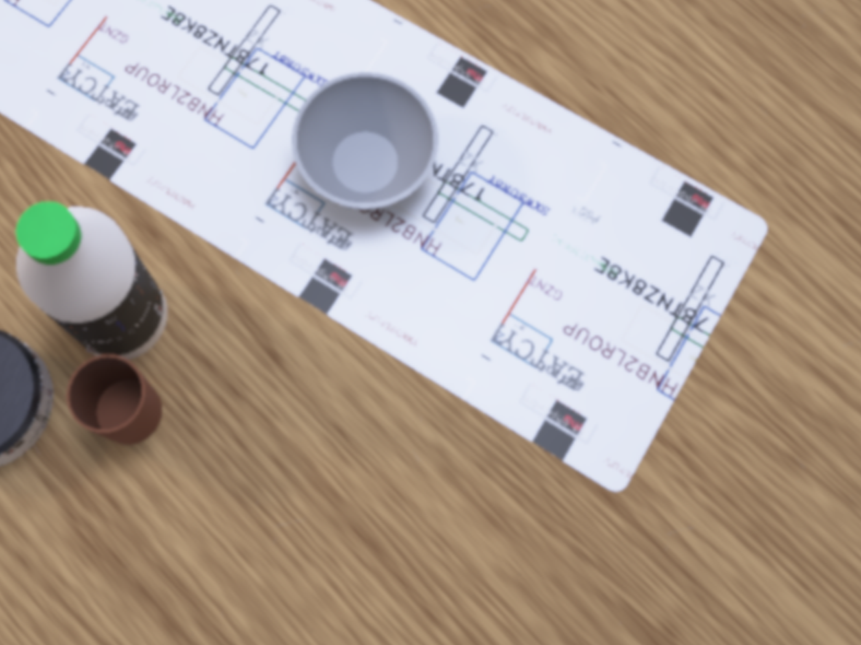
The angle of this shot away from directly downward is 14 deg.
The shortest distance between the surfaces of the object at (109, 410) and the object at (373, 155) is 6.1 inches.
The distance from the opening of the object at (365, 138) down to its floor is 1.6 inches.
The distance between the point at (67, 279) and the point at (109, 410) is 5.8 inches.
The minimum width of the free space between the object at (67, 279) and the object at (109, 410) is 0.4 inches.
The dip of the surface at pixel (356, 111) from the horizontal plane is 55 deg.
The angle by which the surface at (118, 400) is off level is 0 deg.
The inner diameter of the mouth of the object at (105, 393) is 1.7 inches.
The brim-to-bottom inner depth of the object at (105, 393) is 2.4 inches.
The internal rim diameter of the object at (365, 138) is 3.5 inches.
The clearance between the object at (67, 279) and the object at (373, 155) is 4.5 inches.
